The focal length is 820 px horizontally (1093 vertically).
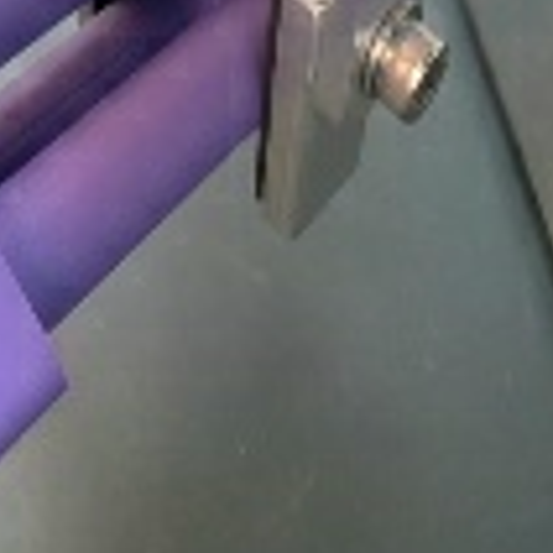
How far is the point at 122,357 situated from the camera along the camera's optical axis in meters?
0.234

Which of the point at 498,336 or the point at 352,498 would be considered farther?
the point at 498,336

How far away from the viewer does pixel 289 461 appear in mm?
226

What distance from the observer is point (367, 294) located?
252mm

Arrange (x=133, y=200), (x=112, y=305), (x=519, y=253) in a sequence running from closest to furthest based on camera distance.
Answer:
1. (x=133, y=200)
2. (x=112, y=305)
3. (x=519, y=253)

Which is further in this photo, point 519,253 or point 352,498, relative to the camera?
point 519,253

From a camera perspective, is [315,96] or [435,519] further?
[435,519]

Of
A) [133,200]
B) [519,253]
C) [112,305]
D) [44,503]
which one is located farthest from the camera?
[519,253]

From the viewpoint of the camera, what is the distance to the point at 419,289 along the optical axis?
10.03 inches

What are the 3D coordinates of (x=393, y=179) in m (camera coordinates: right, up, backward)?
(0.038, 0.024, -0.272)

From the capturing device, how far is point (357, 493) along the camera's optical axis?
22.5 cm

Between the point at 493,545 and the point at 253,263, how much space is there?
0.090 meters

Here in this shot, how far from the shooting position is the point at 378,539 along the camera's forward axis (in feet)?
0.720

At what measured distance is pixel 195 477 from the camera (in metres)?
0.221

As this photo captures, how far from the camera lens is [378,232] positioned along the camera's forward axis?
262 mm

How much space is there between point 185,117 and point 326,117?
0.021 meters

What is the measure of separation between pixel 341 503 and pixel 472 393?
47 mm

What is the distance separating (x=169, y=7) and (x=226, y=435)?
0.379ft

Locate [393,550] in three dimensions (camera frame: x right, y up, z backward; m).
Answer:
(0.030, -0.053, -0.219)

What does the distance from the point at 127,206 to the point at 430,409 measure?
0.148m

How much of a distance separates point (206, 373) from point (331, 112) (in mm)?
124

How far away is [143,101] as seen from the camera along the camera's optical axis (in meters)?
0.110

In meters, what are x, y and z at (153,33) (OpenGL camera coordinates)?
(-0.020, 0.030, -0.131)
